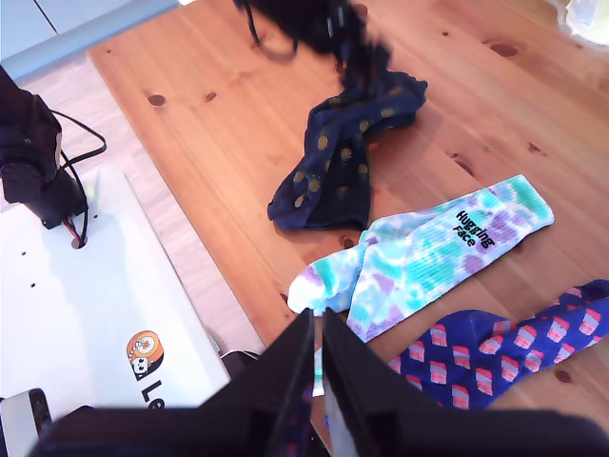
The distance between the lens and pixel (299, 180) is 50.2 centimetres.
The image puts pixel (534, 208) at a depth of 48.3 centimetres.
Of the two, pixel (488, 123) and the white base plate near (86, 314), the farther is pixel (488, 123).
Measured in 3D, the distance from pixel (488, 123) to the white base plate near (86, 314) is 54.2 centimetres.
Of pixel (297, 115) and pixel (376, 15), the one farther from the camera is pixel (376, 15).
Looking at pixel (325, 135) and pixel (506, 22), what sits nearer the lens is pixel (325, 135).
